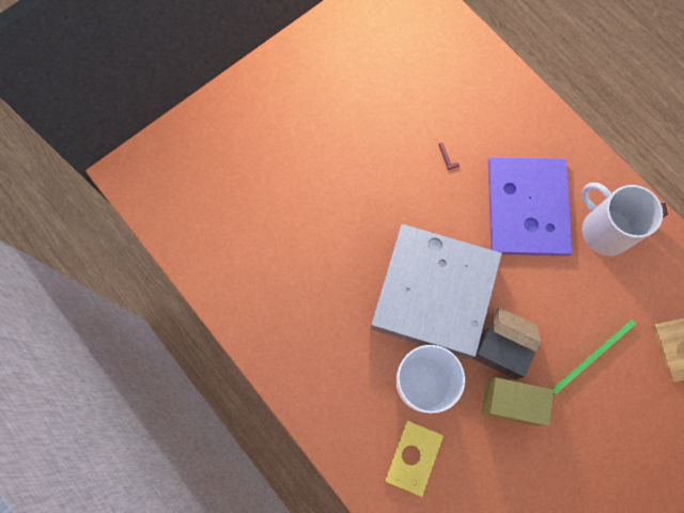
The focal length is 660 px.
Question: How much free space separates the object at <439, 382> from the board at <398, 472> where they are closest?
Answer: 20 mm

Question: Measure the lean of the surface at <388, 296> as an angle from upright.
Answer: 90 degrees

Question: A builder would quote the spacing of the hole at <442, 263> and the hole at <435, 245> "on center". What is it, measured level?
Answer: 32 mm

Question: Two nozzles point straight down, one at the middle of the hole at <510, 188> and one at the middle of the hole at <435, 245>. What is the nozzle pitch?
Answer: 170 mm

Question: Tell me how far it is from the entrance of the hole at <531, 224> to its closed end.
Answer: 10 mm

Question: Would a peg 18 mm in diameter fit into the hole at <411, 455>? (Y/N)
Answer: Y

